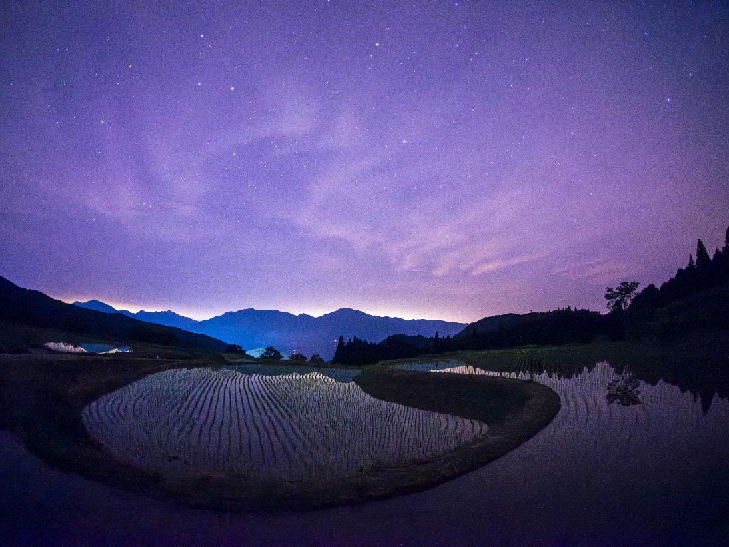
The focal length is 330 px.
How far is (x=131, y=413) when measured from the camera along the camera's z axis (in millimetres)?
16736

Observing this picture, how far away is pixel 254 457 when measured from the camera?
441 inches

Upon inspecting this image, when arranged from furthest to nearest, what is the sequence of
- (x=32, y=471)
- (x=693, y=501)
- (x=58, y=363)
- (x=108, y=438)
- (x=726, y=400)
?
(x=58, y=363)
(x=726, y=400)
(x=108, y=438)
(x=32, y=471)
(x=693, y=501)

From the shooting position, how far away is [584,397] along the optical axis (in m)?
19.3

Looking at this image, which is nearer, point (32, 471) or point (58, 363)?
point (32, 471)

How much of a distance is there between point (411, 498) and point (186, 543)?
5.06 metres

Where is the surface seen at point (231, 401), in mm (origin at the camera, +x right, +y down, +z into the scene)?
(-8514, 8197, 21162)

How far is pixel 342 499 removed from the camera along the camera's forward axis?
26.8 feet

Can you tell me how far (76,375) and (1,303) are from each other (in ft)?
270

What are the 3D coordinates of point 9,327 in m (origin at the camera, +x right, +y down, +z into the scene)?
(-48.97, 7.60, 45.38)

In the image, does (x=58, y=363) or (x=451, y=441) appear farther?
(x=58, y=363)

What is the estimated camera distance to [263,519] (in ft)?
24.2

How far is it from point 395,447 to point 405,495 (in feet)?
13.1

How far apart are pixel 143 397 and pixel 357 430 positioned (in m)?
15.4

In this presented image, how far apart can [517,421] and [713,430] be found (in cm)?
666

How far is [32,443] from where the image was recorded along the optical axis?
11.3 meters

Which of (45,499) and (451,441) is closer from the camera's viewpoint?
(45,499)

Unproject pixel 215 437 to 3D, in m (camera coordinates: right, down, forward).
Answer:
(-5.96, 6.58, 13.21)

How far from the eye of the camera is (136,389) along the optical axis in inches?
963

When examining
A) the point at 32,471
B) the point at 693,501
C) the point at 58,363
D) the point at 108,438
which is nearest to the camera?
the point at 693,501

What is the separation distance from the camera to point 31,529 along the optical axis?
21.7ft

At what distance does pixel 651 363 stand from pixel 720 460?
27.6 m

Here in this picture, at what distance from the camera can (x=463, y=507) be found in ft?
26.1
